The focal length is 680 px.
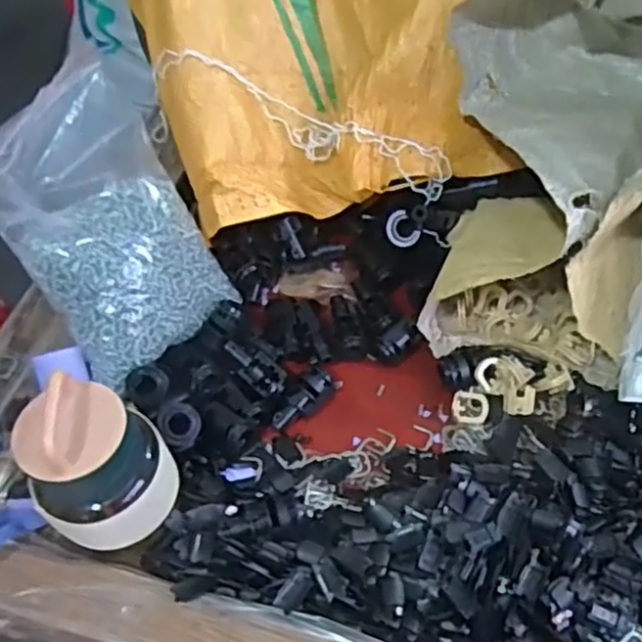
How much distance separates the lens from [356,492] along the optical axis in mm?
440

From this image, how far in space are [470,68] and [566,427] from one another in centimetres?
26.6

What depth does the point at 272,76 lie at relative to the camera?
1.779 feet

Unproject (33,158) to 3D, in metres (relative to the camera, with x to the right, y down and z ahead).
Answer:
(-0.186, -0.105, 0.458)

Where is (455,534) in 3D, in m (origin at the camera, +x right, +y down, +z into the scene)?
(0.083, 0.131, 0.404)

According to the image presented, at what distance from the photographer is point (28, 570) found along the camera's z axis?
421 millimetres

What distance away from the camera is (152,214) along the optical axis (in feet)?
1.555

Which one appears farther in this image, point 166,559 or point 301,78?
point 301,78

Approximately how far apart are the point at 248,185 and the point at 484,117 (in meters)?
0.180

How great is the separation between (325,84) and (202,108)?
0.105m

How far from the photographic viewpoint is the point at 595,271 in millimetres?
479

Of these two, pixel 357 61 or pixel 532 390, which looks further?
pixel 357 61

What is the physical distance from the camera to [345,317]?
51.6 cm

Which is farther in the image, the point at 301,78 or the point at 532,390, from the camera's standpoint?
the point at 301,78

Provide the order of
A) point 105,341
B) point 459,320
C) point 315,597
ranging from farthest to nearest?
point 459,320
point 105,341
point 315,597

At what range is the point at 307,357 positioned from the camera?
1.634ft

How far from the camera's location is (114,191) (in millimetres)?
476

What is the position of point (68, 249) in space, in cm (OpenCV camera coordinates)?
(-16.3, -4.6, 45.0)

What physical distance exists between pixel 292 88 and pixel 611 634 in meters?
0.445

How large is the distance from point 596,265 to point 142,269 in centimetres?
31.7

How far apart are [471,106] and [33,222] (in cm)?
31.6

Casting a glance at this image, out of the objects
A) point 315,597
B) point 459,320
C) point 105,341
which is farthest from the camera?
point 459,320

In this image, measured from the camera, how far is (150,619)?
15.42 inches
